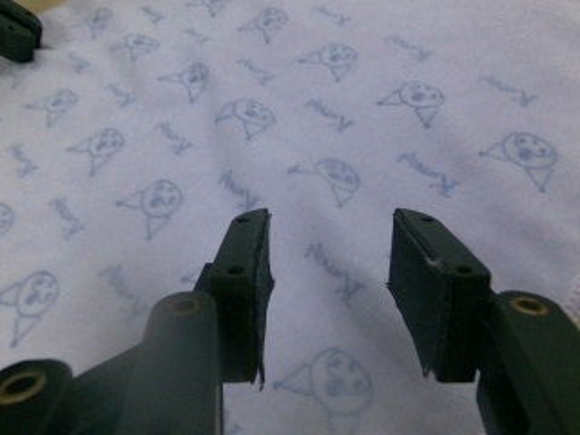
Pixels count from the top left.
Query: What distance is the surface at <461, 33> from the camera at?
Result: 8.4 inches
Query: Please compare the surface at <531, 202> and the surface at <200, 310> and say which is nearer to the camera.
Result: the surface at <200, 310>
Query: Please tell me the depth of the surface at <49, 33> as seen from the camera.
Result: 11.6 inches
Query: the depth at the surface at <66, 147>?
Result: 9.0 inches
